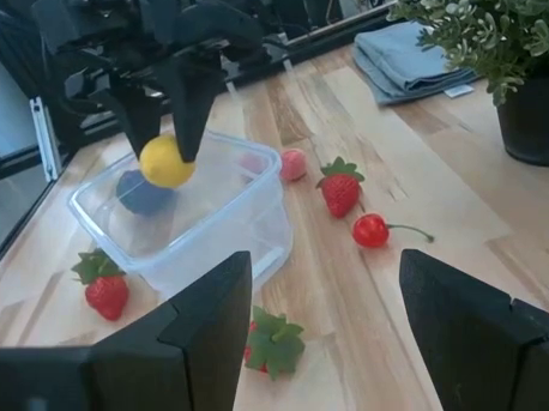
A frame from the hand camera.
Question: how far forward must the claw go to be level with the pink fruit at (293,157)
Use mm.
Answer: 275 millimeters

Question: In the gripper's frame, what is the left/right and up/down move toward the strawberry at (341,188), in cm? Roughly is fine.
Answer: Right: 3 centimeters, down: 5 centimeters

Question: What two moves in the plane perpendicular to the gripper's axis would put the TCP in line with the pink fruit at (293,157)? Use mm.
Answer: Left: 9 millimeters, down: 40 millimeters

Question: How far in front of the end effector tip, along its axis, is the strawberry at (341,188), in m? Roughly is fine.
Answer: 0.20 meters

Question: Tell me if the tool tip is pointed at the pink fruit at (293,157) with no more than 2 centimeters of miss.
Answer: No

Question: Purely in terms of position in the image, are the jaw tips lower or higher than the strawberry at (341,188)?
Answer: Lower

